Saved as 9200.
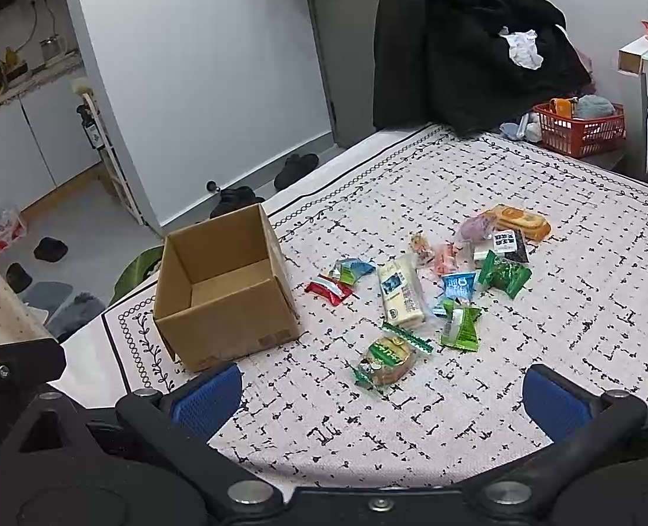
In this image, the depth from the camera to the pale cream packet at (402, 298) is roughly 48.9 centimetres.
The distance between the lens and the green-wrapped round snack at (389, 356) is 43.2 centimetres.
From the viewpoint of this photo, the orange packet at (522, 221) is 54.7 centimetres away.
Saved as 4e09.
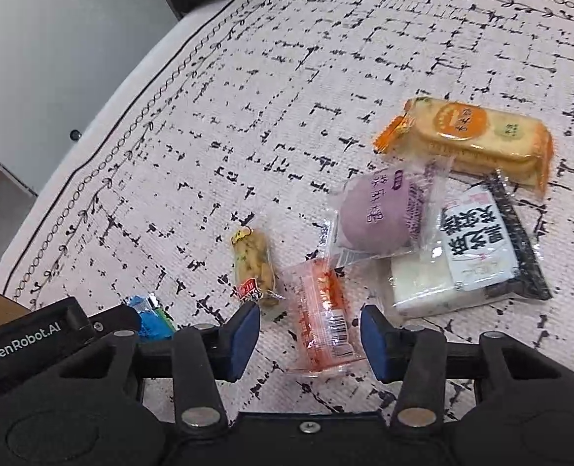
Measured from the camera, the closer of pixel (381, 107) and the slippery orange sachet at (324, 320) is the slippery orange sachet at (324, 320).
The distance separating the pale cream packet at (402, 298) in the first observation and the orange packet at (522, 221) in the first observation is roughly 21.1 centimetres.
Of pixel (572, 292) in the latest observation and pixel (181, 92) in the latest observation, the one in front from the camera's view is pixel (572, 292) in the latest observation.
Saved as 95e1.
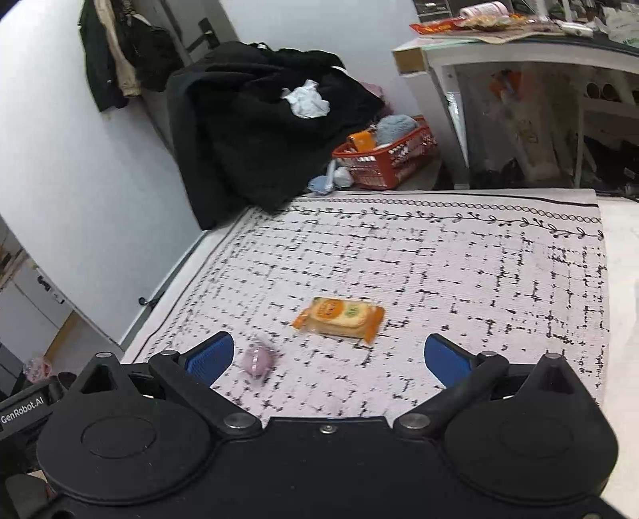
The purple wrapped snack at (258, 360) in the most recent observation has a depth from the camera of 31.6 centimetres.
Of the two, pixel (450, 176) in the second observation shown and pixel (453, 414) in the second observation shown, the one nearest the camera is pixel (453, 414) in the second observation shown.
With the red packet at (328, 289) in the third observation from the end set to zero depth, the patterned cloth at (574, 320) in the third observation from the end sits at -13.4 centimetres.
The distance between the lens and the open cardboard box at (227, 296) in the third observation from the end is 45.7 centimetres.
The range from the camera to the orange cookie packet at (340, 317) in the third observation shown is 30.8 centimetres.
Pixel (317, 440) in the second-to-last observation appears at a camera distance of 5.3 centimetres.
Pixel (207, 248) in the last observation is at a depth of 57.9 centimetres.
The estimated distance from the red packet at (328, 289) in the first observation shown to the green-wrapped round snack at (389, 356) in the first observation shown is 15.3 centimetres.
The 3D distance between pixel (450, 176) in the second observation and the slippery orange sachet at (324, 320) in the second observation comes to 10.3 centimetres.
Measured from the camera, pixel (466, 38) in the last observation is 25.9 centimetres away.
